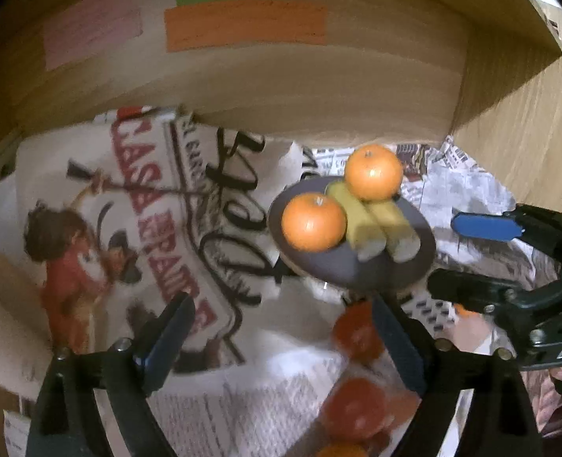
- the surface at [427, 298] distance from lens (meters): 0.205
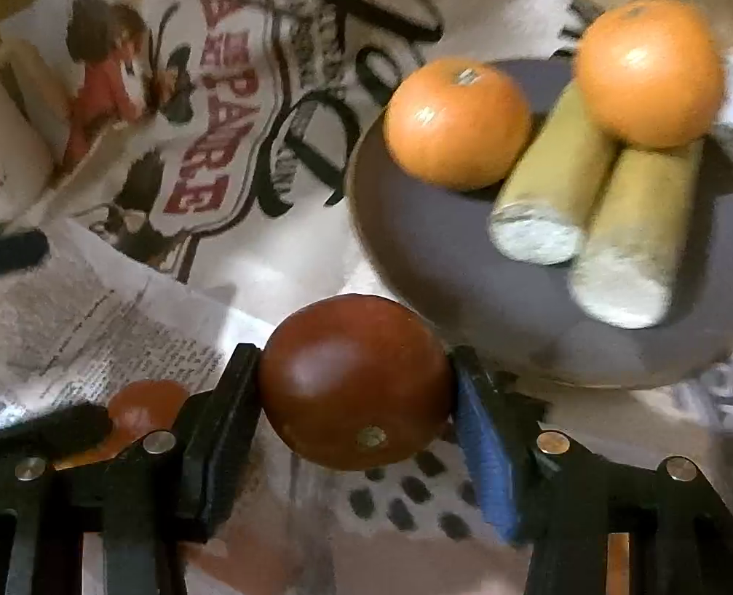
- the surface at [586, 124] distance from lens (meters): 0.164
